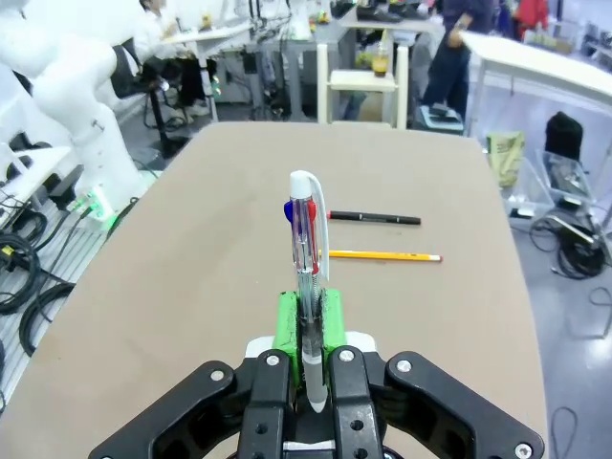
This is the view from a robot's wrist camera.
depth at the surface at (48, 320): 1.7 feet
closest to lens, the surface at (588, 123) or the surface at (603, 235): the surface at (603, 235)
the surface at (251, 100) camera distance: 7.8 feet
